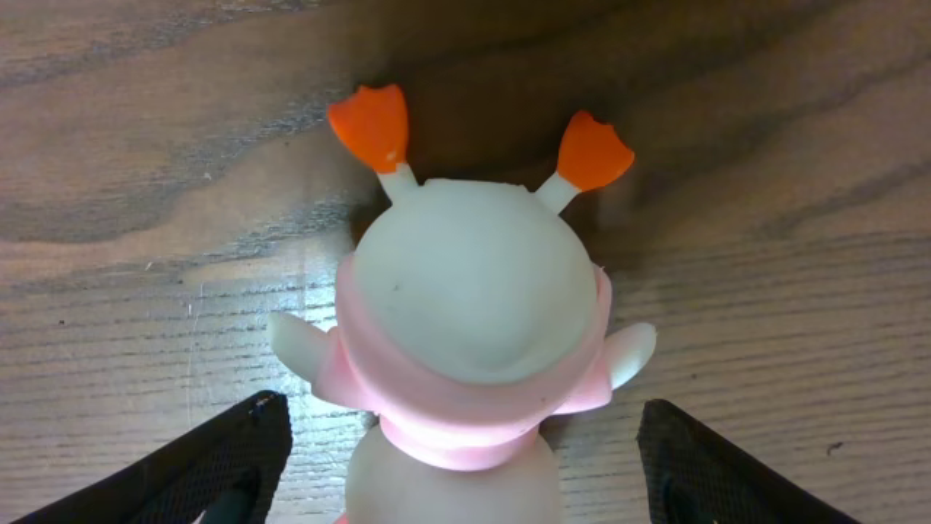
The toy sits 30 millimetres from the gripper's fingertips.
